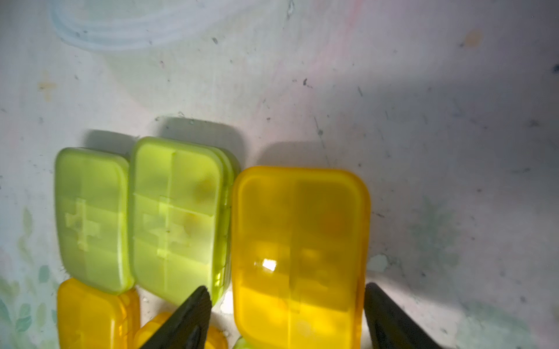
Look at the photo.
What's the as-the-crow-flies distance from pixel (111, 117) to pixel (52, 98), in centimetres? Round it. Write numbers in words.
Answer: Seven centimetres
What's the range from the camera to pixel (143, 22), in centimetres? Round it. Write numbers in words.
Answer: Thirteen centimetres
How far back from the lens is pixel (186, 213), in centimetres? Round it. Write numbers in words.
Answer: Eleven centimetres
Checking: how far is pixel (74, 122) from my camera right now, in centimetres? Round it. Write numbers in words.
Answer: Sixteen centimetres
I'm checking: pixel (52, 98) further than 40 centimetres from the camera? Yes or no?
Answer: No
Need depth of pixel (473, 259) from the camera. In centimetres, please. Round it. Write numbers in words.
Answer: Nine centimetres
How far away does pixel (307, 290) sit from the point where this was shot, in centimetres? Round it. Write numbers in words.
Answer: Ten centimetres
